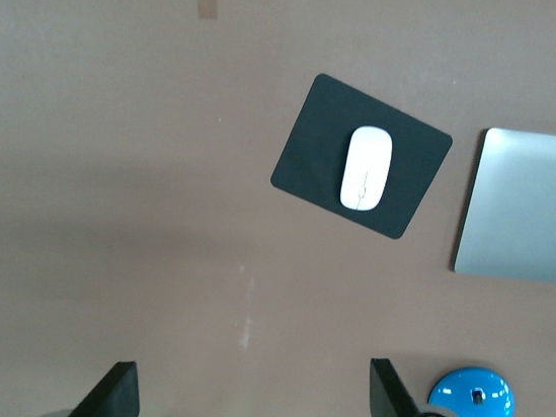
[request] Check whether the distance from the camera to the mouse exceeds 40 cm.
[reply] yes
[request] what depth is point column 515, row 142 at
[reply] 53.4 cm
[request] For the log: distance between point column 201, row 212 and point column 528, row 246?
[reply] 47.9 cm
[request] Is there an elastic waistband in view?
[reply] no
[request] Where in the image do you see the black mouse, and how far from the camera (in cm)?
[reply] not in the image
